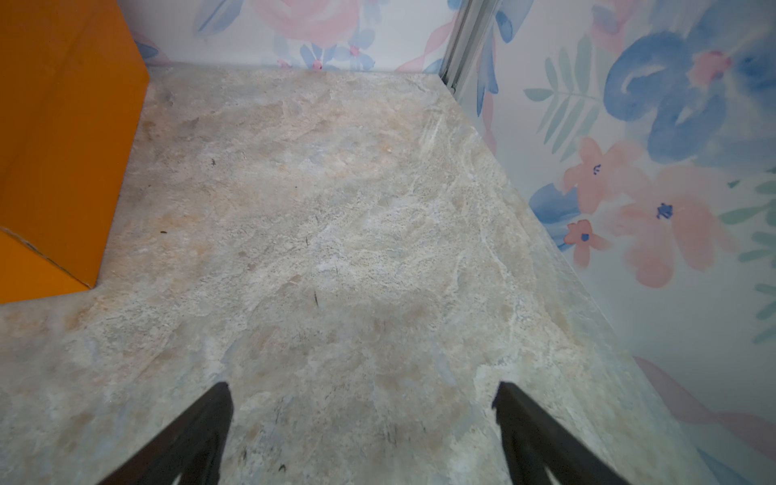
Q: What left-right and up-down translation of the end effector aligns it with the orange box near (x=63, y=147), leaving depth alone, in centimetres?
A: Left by 19.2 centimetres, then up by 6.2 centimetres.
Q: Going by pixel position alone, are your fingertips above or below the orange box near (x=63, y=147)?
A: Below.
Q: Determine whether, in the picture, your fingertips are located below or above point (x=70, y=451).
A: Above.
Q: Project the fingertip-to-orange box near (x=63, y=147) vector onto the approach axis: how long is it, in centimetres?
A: 11.1 centimetres.
